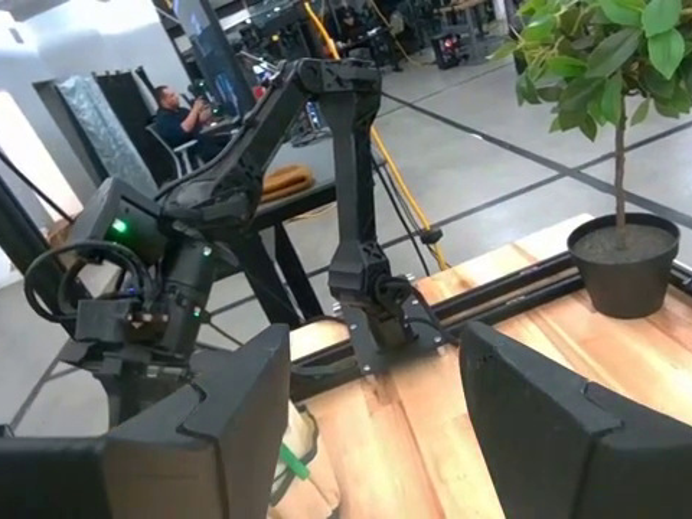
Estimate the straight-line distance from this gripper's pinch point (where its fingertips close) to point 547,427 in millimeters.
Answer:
45

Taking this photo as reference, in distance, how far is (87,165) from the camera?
500.4cm

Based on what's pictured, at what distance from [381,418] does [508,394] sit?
1.784 ft

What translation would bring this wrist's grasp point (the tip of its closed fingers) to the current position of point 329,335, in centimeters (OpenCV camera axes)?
(-3.6, 10.7, 67.1)

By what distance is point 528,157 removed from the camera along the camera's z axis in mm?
3313

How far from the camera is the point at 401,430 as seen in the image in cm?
57.0

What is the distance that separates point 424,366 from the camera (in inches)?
25.56

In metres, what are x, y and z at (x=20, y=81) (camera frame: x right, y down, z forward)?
(-3.453, -1.891, 4.834)

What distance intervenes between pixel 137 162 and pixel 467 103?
3632mm

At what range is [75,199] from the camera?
5.148m

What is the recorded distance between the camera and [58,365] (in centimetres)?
300.7

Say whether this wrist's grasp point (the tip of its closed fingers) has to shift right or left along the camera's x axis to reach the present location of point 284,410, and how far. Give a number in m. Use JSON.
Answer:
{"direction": "left", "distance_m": 0.020}

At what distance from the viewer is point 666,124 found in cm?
300.3

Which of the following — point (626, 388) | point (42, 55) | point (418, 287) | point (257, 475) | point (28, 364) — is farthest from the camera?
point (42, 55)

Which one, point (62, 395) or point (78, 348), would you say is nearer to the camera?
point (78, 348)

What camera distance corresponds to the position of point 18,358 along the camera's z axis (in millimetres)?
3352

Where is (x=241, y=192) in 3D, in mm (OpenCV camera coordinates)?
(-104, -67, 463)

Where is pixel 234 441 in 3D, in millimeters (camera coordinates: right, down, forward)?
(-15, 25, 62)

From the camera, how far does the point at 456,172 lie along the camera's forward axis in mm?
3536

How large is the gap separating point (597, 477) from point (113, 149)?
5.578 metres

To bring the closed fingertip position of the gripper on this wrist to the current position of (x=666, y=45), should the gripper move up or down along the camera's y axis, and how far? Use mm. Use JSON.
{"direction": "up", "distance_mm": 185}

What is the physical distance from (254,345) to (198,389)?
0.018 metres

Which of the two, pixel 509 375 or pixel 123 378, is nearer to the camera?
pixel 509 375

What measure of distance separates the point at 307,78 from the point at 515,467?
1.670 ft

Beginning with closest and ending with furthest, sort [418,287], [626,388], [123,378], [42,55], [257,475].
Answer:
[257,475] < [123,378] < [626,388] < [418,287] < [42,55]

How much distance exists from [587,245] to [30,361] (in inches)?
146.44

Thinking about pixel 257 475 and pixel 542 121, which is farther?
pixel 542 121
